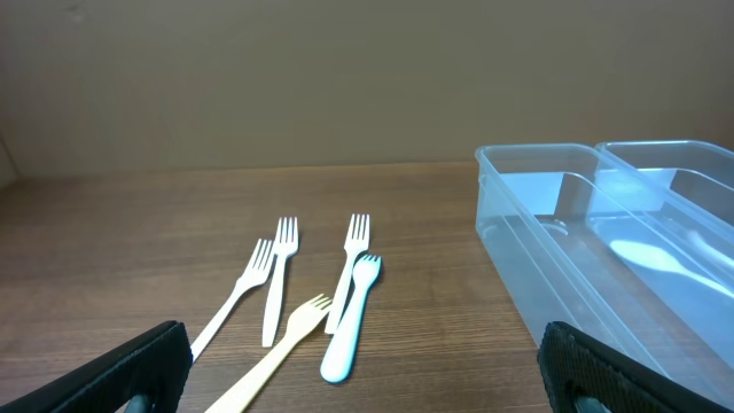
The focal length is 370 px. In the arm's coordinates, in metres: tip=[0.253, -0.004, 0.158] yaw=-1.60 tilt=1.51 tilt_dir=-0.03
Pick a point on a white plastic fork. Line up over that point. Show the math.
White plastic fork: pixel (254, 279)
Going straight down, the gripper lands: below the image
Gap right in the image ≈ -0.118 m
Gap up in the image ≈ 0.225 m
Image right, in the arm's axes = (cos(yaw), sin(yaw)) = (cos(-1.60), sin(-1.60)) = (-0.029, -1.000)
Image up, in the arm's axes = (-sin(yaw), cos(yaw)) = (1.000, -0.029)
Move = gap right * image right + gap up * image up = -0.118 * (-0.029, -1.000) + 0.225 * (1.000, -0.029) = (0.228, 0.111) m
Target = tip + move = (0.253, -0.004) + (0.228, 0.111) = (0.481, 0.107) m
Distance to move = sqrt(0.228^2 + 0.111^2) = 0.254 m
Lined up before moving (within 0.02 m)? 0.254 >= 0.02, so no
